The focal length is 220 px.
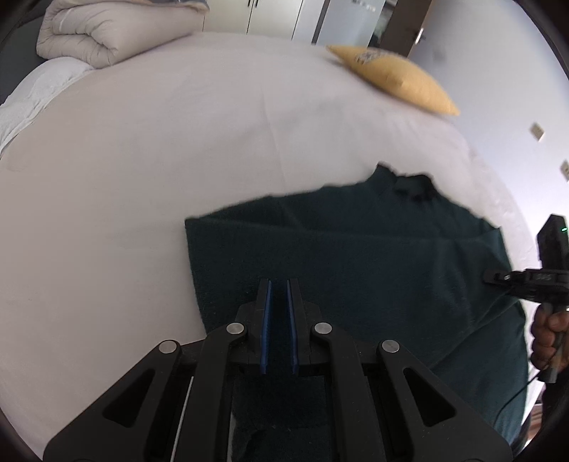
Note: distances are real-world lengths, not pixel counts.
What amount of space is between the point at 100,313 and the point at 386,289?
210mm

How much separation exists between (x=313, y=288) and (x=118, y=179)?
0.618 ft

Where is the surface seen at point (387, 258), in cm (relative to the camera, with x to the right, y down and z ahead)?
(9.8, 2.7, 17.6)

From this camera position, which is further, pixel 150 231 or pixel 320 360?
pixel 150 231

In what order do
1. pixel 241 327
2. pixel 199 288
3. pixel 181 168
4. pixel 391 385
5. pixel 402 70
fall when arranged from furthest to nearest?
pixel 402 70, pixel 181 168, pixel 199 288, pixel 241 327, pixel 391 385

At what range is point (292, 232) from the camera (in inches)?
6.62

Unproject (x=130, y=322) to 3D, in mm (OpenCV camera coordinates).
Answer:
(-89, 58, 101)

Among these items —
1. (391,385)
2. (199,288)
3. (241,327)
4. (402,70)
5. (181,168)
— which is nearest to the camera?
(391,385)

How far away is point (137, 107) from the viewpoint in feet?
0.75

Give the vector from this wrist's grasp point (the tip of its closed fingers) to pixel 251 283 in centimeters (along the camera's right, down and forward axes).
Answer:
(-1.7, 0.2, 0.8)

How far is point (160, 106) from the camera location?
0.24m

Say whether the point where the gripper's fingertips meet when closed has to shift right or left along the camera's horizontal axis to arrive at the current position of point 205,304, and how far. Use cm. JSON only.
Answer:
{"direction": "left", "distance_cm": 4.4}

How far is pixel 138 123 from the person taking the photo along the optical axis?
206 mm

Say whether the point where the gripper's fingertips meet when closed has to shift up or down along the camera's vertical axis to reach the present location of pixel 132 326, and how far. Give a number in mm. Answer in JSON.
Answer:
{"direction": "down", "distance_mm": 25}

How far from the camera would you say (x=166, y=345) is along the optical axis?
6.4 cm

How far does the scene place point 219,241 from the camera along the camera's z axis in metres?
0.15

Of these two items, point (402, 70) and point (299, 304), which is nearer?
point (299, 304)

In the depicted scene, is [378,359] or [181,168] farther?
[181,168]

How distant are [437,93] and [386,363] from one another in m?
0.96

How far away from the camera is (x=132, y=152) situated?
0.18m

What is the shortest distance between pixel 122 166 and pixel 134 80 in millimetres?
297

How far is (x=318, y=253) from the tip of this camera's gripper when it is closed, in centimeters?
4.7

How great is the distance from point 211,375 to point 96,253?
0.429 ft

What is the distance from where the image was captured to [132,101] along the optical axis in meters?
0.24

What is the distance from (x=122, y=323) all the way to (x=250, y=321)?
87 mm

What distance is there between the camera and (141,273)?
11.9cm

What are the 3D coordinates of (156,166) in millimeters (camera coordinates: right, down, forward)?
(-111, -55, 172)
